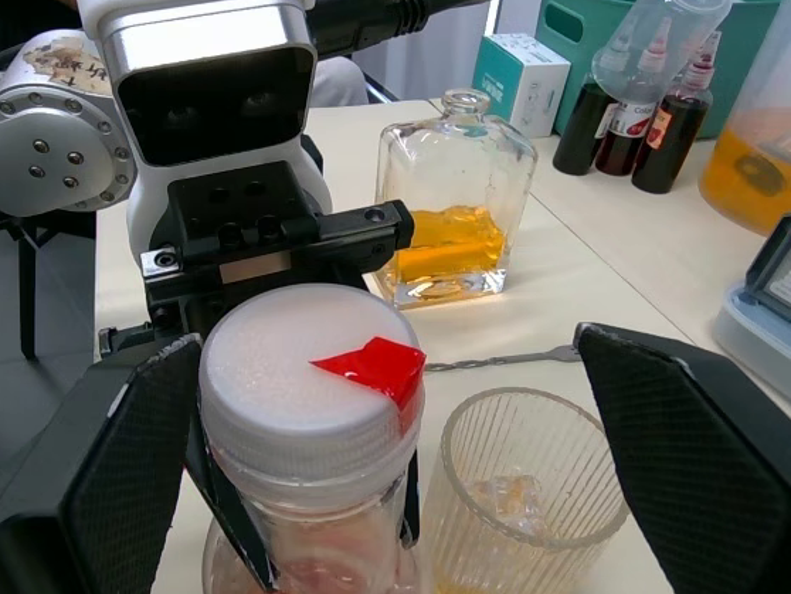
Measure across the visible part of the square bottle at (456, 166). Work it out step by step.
True span ≈ 14.3 cm
Opposite edges: (456, 91), (456, 299)
Apparent span = 299 − 91 = 208 px
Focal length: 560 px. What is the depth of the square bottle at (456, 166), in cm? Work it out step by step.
Depth = focal length × true span ÷ apparent span = 560 × 14.3 ÷ 208 = 38.5 cm
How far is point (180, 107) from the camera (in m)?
0.11
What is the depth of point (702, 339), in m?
0.40
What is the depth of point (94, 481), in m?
0.06
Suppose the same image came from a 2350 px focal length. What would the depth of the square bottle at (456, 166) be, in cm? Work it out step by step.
Depth = focal length × true span ÷ apparent span = 2350 × 14.3 ÷ 208 = 161.6 cm
